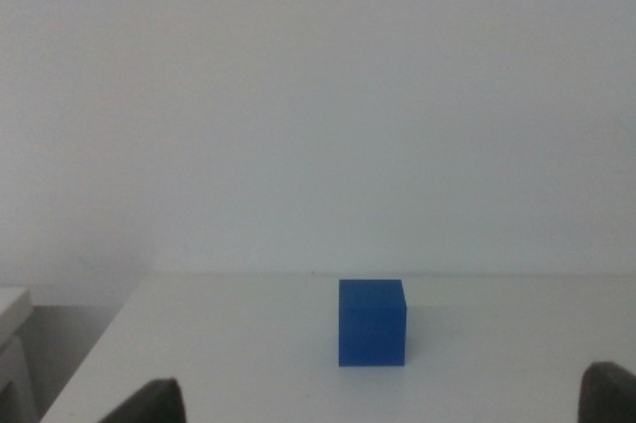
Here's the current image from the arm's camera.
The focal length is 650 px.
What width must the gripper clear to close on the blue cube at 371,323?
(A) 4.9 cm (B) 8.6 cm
A

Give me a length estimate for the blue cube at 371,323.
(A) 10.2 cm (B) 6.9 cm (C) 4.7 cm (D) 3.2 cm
B

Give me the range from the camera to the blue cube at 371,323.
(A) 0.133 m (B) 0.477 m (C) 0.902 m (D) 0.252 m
B

